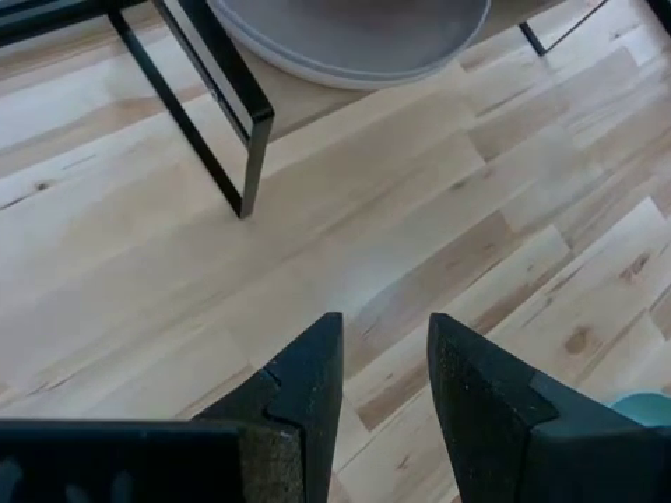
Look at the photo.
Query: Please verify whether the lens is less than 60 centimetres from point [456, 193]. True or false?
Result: True
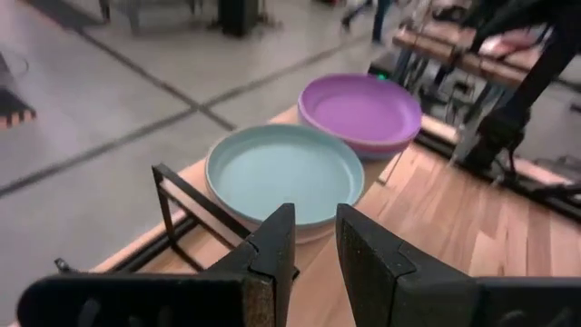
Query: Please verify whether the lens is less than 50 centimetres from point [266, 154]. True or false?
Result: True
